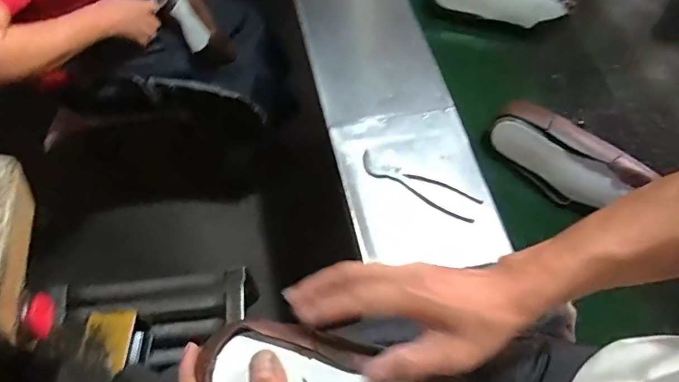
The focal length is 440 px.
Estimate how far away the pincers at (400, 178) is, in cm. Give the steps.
Opposite edges: (364, 150), (480, 204)
Real span ≈ 20.0 cm
Apparent span = √((480 - 364)² + (204 - 150)²) = 128 px
Depth = focal length · real span / apparent span = 440 · 20.0 / 128 = 68.8 cm
